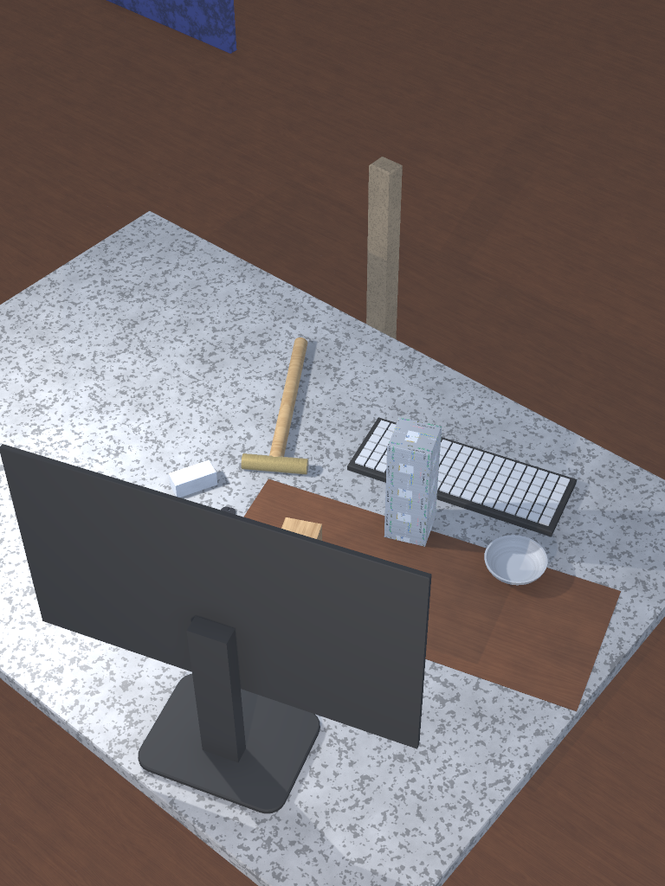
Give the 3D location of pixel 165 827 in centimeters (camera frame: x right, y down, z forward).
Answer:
(-34.2, 78.9, 277.3)

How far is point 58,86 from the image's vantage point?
15.985 ft

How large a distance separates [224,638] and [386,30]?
3.933m

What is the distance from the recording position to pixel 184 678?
1.960 m

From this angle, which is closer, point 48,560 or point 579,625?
point 48,560

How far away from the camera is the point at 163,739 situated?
188.7cm

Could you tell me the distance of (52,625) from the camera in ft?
6.698

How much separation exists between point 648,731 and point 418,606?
1595mm

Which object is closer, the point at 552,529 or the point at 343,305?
the point at 552,529

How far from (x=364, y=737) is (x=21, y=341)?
1.062 m

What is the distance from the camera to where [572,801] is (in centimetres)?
281.1

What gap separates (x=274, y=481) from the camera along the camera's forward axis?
225.2 centimetres

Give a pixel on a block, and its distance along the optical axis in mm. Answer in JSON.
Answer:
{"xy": [193, 478], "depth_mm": 2214}

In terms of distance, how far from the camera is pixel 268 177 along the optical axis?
175.16 inches

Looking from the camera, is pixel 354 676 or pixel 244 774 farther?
pixel 244 774

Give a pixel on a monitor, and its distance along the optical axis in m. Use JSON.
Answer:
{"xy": [226, 624], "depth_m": 1.689}

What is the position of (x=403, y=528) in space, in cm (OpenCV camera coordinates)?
(11.1, 13.5, 213.4)

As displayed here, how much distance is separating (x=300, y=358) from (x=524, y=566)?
59.3cm

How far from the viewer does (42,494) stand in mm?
1654
